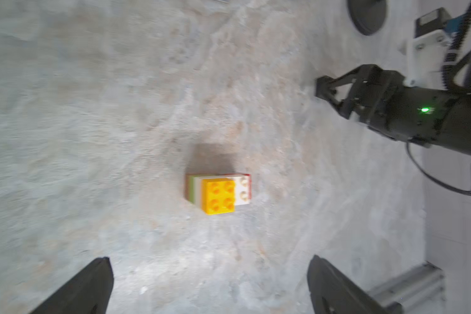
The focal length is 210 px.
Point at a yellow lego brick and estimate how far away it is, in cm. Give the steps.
Location: (218, 188)
Edges: (218, 178), (218, 213)
Size in pixels = 213 − 178 = 35 px
Actual size ≈ 3.8 cm
Depth = focal length × actual size ÷ size in pixels = 210 × 3.8 ÷ 35 = 22.8 cm
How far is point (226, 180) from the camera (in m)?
0.239
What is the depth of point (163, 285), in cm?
26.5
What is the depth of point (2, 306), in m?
0.201
